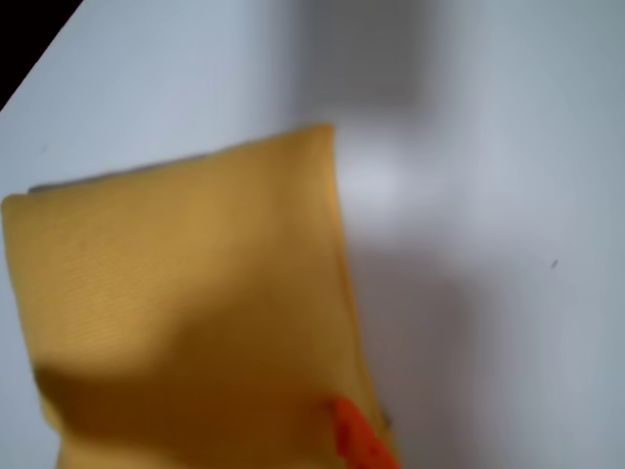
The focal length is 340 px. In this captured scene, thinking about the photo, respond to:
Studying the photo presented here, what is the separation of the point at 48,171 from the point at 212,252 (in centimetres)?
6.1

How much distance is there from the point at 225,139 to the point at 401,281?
0.07 metres

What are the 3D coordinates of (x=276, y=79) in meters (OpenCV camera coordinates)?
(-0.010, -0.048, 0.103)

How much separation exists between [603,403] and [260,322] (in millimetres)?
115

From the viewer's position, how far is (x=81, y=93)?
0.344 feet

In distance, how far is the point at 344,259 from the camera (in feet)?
0.34

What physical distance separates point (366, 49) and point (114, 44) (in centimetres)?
7.6

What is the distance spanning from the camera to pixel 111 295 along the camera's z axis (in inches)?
3.83

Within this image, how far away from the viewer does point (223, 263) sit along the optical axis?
0.10 metres

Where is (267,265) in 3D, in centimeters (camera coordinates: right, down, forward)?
(-1.3, 0.8, 10.1)

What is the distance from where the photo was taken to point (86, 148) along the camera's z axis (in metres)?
0.11

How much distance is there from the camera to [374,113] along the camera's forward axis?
0.10m

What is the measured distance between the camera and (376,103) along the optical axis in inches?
4.03

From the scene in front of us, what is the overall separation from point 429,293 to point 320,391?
45 millimetres

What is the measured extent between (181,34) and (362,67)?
0.06 metres

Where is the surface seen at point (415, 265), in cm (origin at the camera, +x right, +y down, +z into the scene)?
(3.3, 0.8, 10.7)

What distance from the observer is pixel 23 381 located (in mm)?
114

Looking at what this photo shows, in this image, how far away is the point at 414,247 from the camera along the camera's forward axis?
0.348ft
